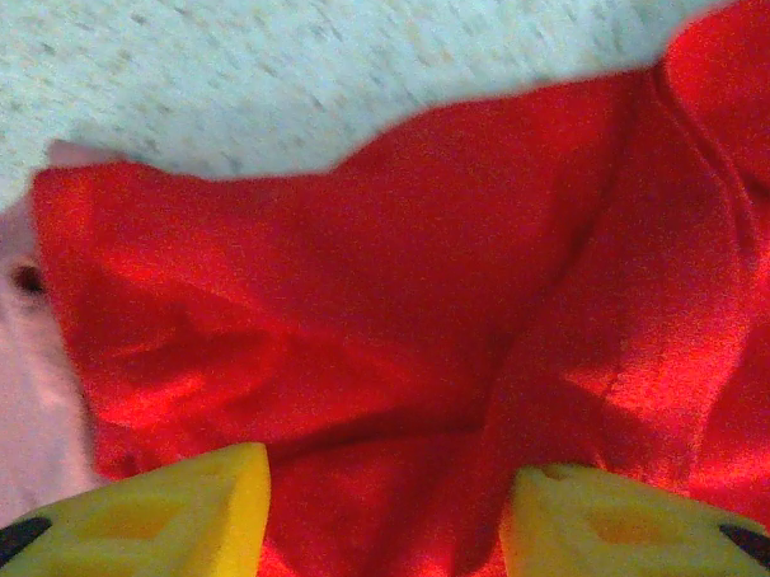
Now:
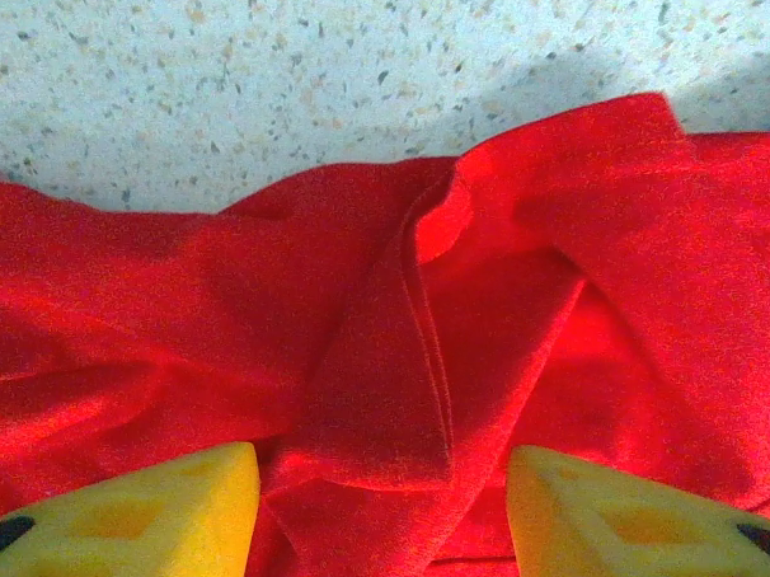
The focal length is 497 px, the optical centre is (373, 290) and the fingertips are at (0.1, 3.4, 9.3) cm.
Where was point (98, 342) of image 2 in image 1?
[217, 313]
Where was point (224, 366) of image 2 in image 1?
[338, 335]
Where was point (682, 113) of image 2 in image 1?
out of view
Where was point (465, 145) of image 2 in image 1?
[610, 61]
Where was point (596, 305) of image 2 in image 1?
out of view
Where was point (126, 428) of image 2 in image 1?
[247, 397]
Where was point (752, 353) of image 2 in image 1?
out of view
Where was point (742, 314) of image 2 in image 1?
out of view
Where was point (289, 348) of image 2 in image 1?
[404, 315]
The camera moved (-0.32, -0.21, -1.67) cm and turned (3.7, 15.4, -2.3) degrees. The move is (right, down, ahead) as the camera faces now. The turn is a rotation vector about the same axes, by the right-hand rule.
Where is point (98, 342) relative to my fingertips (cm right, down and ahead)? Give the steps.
Match in image 1: (217, 313)
Lens distortion: small
Without the rotation = (217, 313) rotated by (-3.7, -15.4, 2.3) degrees = (49, 341)
Disparity in x = 49 − 98 = -49 px
Pixels from centre = 49 − 373 = -324 px
Depth = (focal length × move right − pixels from centre × move ahead) ÷ disparity = (497 × (-0.32) − (-324) × (-1.67)) ÷ (-49) = (-159.04 − 541.08) ÷ (-49) = -700.12 ÷ (-49) = 14.3 cm
Right of the camera = (x − centre x) × depth ÷ focal length = (98 − 373) × 14.3 ÷ 497 = -7.9 cm
Down from the camera = (y − centre y) × depth ÷ focal length = (342 − 290) × 14.3 ÷ 497 = 1.5 cm
Offset = (right, down, depth) − fingertips = (-7.9, 1.5, 14.3) − (0.1, 3.4, 9.3) = (-8.0, -1.9, 5.0) cm
Would closing now pinch that exact spot? no
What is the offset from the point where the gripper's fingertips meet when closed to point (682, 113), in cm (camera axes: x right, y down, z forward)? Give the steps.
Match in image 1: out of view, so can't triangulate
Estimated depth ≈ 14.7 cm
Right of the camera ≈ 9.3 cm
Down from the camera ≈ -5.3 cm
Offset = (right, down, depth) − fingertips = (9.3, -5.3, 14.7) − (0.1, 3.4, 9.3) = (9.2, -8.7, 5.4) cm
Would closing now pinch that exact spot? no
